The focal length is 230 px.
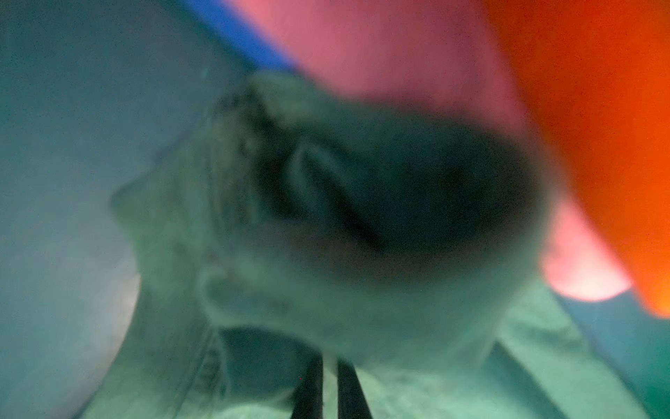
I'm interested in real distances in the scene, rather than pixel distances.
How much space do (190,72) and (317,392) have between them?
0.305ft

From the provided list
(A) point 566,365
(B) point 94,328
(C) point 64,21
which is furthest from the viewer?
(A) point 566,365

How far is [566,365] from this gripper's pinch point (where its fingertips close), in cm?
13.6

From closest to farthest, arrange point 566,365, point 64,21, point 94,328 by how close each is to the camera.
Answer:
point 64,21 → point 94,328 → point 566,365

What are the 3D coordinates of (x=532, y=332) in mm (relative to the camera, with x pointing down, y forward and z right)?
(56, 119, 102)

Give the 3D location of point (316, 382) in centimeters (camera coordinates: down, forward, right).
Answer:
(5.0, 7.5, -0.5)

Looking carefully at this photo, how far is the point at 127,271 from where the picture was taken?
0.269ft

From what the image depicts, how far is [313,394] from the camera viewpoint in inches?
2.74

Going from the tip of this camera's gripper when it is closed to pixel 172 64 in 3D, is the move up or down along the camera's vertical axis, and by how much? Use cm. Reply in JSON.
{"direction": "up", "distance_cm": 8.8}

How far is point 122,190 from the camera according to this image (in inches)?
2.78

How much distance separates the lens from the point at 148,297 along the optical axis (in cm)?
8.8

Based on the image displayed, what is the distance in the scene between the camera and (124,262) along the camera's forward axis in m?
0.080

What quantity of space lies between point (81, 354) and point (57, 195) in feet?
0.205

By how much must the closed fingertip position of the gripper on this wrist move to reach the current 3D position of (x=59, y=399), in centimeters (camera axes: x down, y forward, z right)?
(1.8, 0.0, -10.9)

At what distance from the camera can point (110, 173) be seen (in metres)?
0.069

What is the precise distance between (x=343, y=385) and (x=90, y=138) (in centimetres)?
9.9

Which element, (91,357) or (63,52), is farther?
(91,357)

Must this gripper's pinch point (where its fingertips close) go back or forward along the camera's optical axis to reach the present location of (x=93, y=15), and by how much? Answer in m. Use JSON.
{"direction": "back", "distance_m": 0.037}

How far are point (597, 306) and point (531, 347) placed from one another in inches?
1.46

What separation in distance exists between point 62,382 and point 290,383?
8.9cm

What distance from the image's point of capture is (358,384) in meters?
0.074

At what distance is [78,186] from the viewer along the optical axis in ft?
0.223

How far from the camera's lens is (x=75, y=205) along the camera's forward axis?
2.74 inches

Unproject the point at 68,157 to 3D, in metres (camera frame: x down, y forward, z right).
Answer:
(-0.015, 0.065, -0.073)

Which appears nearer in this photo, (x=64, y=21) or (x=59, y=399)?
(x=64, y=21)
